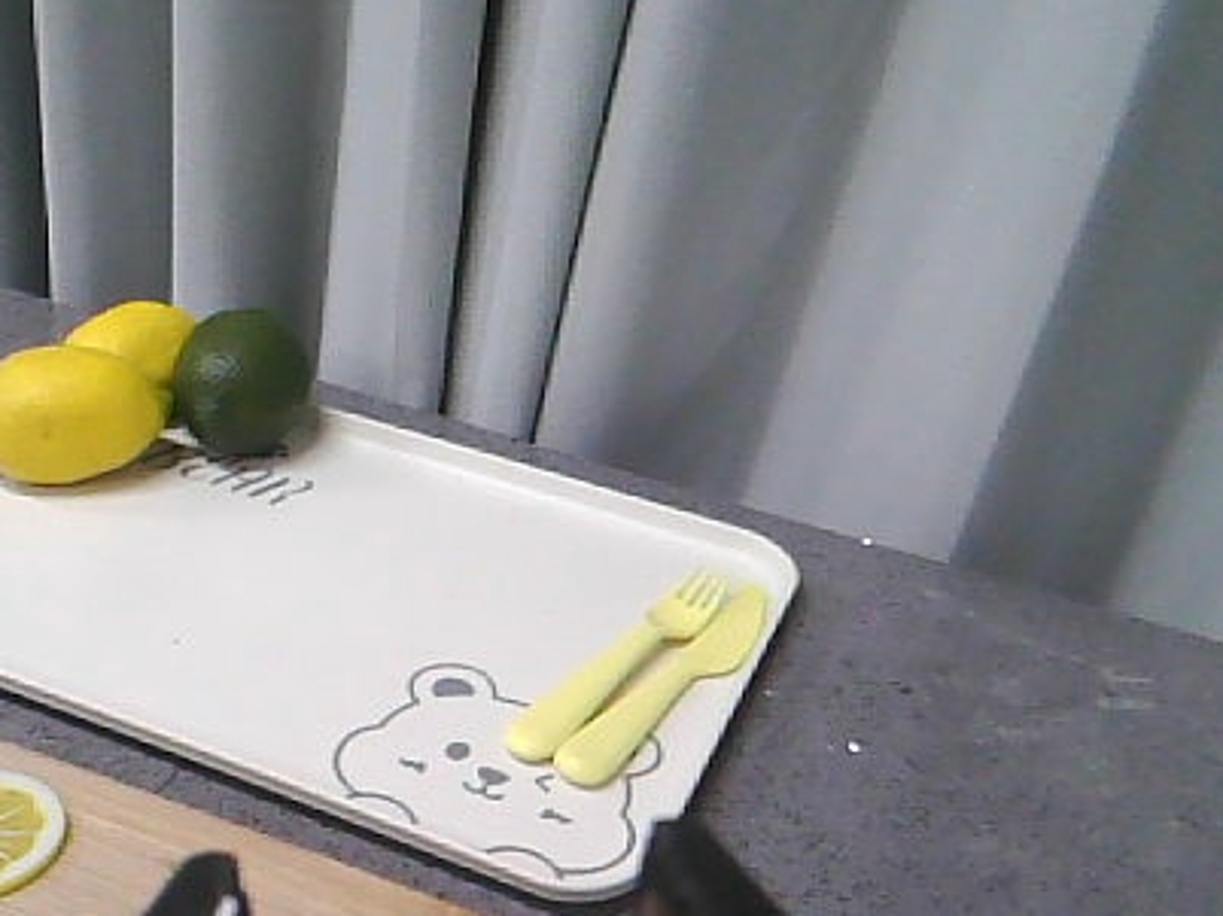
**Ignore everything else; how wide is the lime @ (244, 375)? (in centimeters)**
I'd say 6.9cm.

